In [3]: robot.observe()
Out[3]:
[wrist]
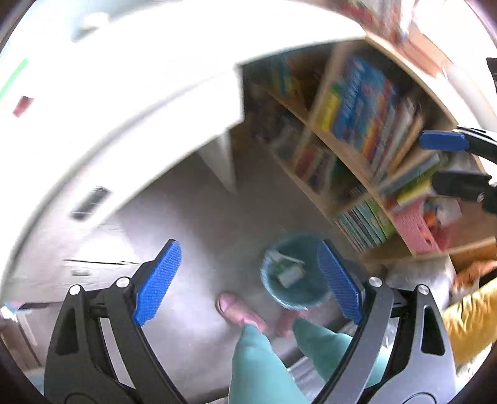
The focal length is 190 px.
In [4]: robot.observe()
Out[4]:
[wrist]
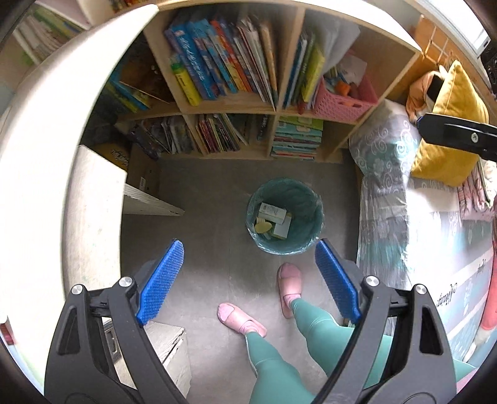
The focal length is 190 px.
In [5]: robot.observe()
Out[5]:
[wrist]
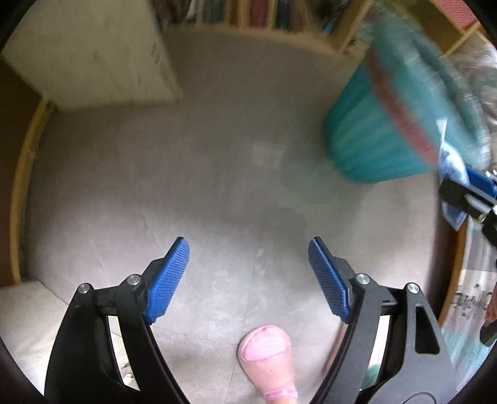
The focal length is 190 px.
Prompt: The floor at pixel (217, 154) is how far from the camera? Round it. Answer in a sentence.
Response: The camera is 13 in from the floor at pixel (217, 154).

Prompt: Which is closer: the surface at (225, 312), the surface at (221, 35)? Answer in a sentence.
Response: That would be the surface at (225, 312).

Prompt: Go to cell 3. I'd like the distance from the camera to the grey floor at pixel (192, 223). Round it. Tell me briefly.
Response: Looks like 32 in.

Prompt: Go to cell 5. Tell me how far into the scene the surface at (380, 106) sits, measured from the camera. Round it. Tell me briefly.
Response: About 7 in.

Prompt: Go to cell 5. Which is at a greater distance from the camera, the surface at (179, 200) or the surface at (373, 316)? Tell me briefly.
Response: The surface at (179, 200), I'd say.

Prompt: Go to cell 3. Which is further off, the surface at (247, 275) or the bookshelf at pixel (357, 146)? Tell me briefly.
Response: The surface at (247, 275), I'd say.

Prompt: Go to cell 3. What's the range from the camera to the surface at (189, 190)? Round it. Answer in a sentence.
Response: It's 34 in away.

